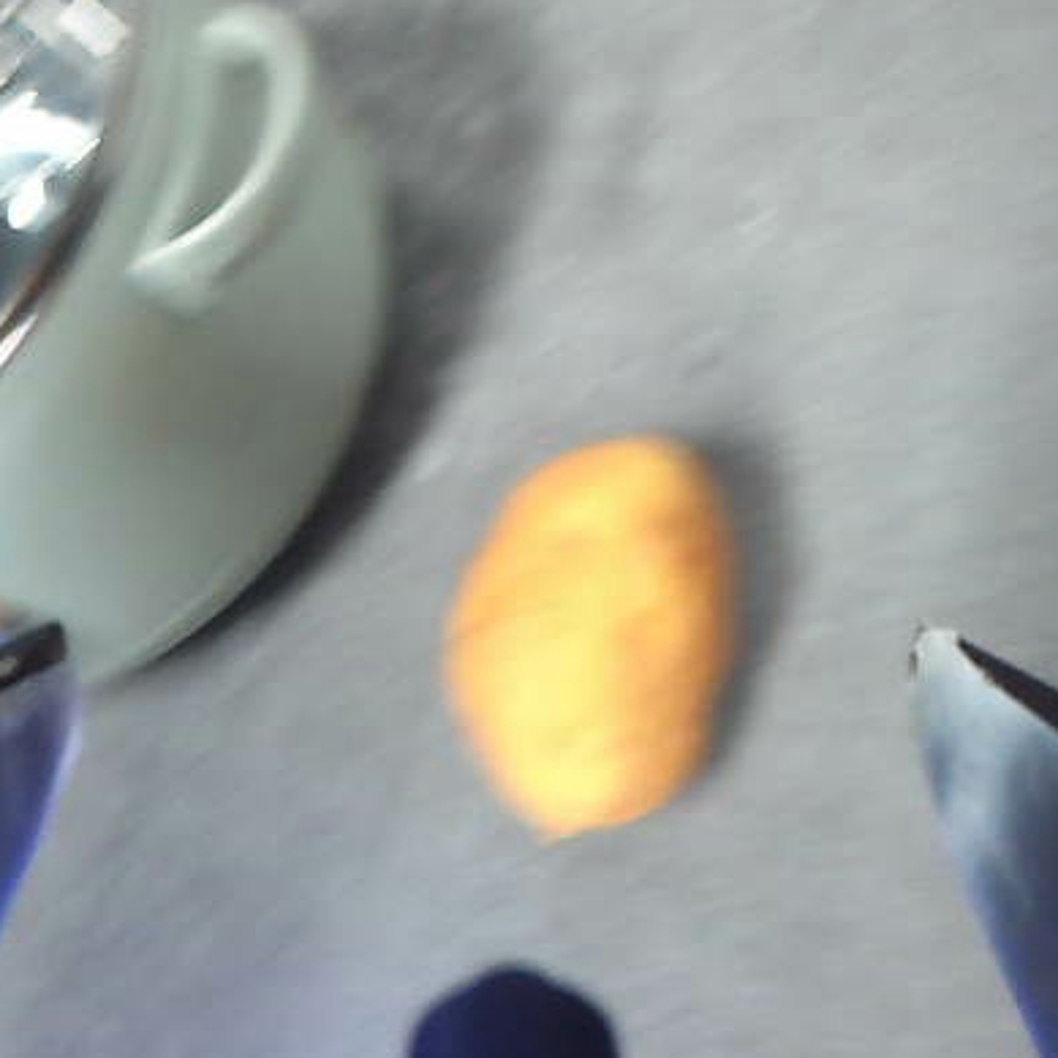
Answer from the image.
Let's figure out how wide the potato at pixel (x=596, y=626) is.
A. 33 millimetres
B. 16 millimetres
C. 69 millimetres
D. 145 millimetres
C
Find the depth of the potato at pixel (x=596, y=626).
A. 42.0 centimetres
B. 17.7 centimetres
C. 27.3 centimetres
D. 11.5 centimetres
C
